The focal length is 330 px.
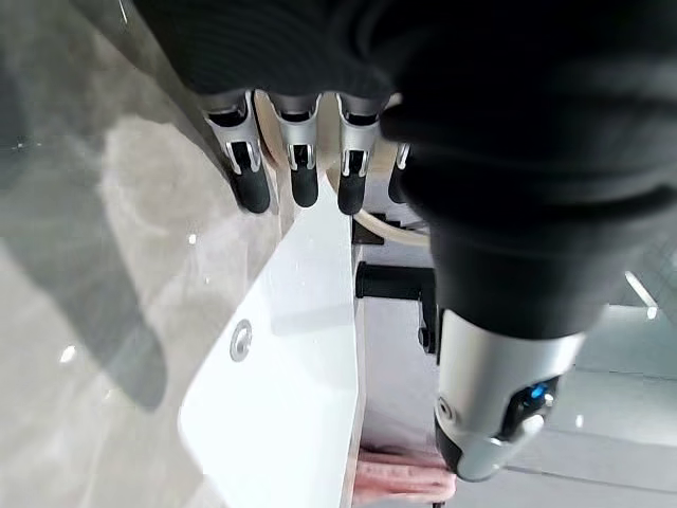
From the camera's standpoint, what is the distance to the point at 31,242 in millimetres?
77

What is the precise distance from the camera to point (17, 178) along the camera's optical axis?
0.07 meters

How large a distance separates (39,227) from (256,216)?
104mm

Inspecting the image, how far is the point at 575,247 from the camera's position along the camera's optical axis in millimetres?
61

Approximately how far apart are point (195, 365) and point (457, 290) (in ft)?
0.37

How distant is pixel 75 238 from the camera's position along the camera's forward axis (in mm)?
87

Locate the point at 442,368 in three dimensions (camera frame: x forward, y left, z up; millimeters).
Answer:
(99, -29, -29)

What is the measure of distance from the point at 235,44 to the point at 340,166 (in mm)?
91

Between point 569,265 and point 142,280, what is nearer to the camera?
point 569,265

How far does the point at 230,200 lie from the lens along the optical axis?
15.4 cm

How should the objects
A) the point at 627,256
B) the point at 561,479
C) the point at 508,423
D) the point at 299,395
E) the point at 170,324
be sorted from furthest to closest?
1. the point at 561,479
2. the point at 299,395
3. the point at 170,324
4. the point at 508,423
5. the point at 627,256

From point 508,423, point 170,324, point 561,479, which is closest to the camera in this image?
point 508,423

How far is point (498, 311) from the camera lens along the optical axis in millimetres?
74

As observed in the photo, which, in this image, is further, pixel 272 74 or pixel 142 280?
pixel 142 280

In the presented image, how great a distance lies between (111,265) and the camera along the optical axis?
0.10 m

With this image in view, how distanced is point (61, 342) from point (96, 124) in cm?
5.7

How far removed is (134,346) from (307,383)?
500 millimetres

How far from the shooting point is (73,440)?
0.286 feet

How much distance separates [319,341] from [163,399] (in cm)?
42.7

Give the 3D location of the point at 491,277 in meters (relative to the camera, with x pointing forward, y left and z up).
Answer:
(0.070, -0.031, -0.001)

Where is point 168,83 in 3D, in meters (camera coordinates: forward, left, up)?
(0.109, 0.058, 0.063)

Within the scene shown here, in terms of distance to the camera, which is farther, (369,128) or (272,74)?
(369,128)

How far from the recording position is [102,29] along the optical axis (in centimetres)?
8.5
